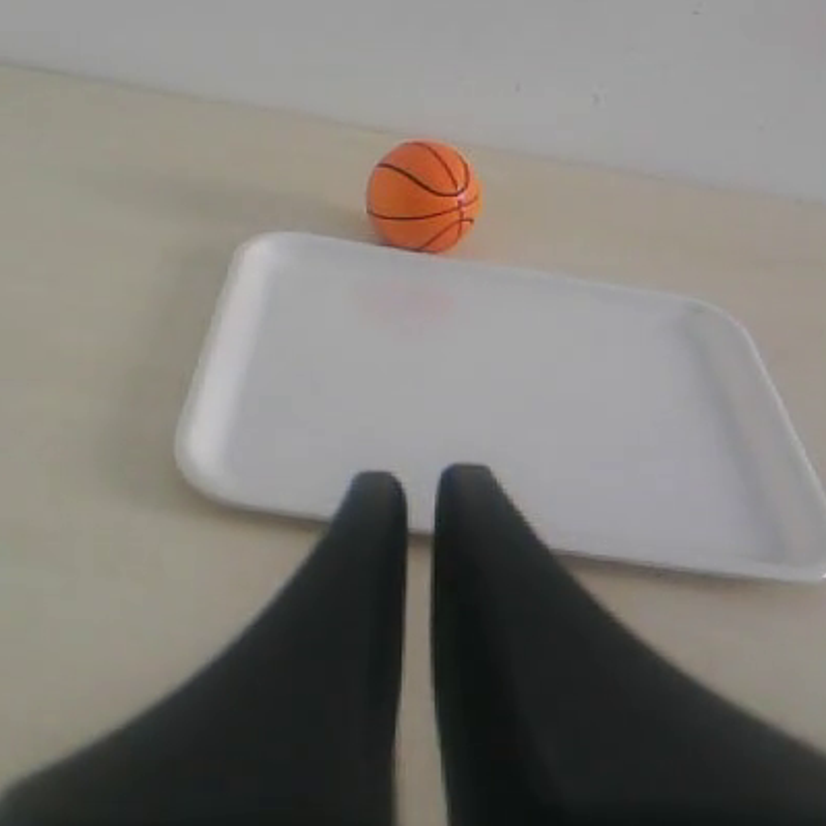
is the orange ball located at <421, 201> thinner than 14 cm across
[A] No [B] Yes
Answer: B
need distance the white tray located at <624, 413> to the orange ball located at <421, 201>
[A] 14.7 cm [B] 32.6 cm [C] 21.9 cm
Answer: A
